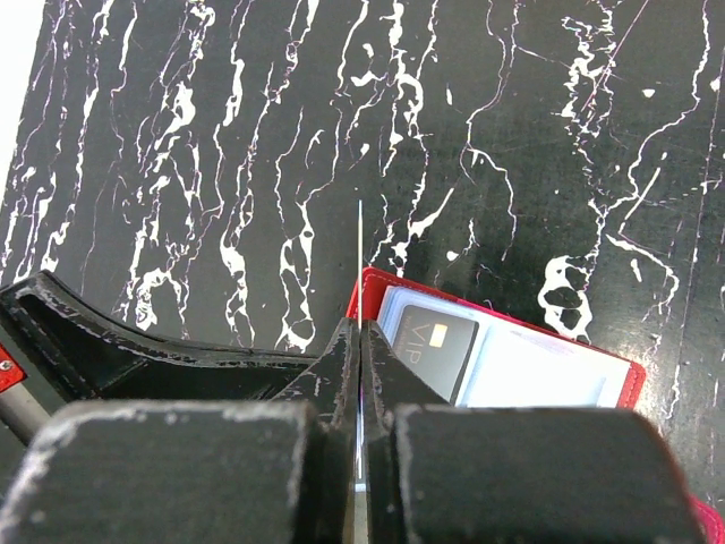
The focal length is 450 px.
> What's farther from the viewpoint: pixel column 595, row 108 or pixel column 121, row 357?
pixel column 595, row 108
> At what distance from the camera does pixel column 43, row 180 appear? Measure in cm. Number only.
42.6
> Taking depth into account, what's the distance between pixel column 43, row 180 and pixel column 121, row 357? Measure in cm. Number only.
39.8
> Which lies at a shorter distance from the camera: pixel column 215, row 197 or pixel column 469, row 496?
pixel column 469, row 496
